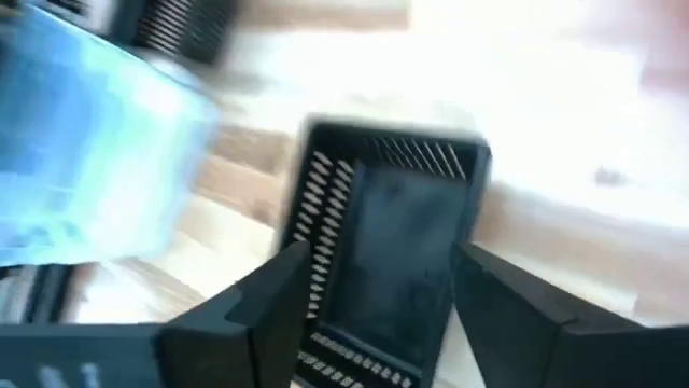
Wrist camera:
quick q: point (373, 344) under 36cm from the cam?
yes
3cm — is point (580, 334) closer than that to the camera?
no
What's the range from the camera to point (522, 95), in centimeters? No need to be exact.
about 22cm
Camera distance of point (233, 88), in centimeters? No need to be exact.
about 35cm
